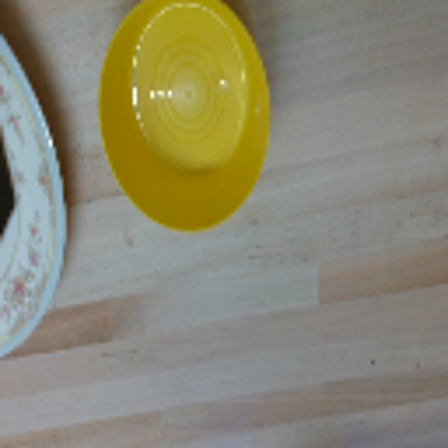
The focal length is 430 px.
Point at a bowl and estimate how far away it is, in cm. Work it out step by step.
Location: (187, 110)
Endpoints: (99, 115), (267, 115)
Size in the image = 267 - 99 = 168 px
Physical size ≈ 11.7 cm
Distance from the camera = focal length · physical size / size in the image = 430 · 11.7 / 168 = 29.9 cm
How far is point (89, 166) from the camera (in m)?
0.344
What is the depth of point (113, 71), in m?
0.299
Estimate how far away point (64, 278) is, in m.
0.383
